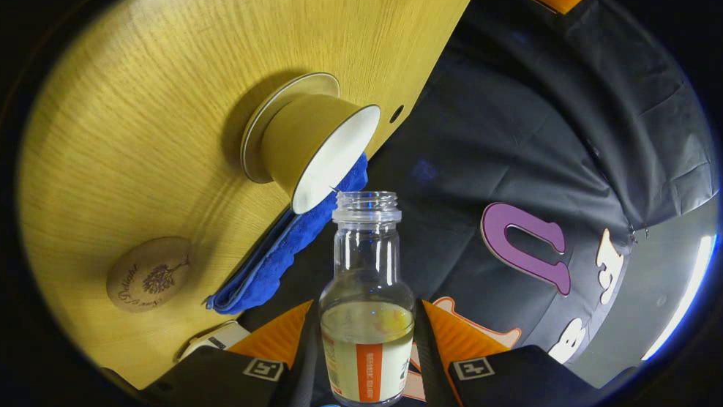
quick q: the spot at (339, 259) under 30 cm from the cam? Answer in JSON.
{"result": true}
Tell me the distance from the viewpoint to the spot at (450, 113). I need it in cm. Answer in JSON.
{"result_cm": 59.9}
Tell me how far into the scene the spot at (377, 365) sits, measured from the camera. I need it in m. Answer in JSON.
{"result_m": 0.103}
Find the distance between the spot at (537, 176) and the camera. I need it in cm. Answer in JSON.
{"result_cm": 55.3}
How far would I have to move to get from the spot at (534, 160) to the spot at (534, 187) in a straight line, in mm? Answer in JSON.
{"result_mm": 93}
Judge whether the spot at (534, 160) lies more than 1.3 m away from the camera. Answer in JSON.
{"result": false}
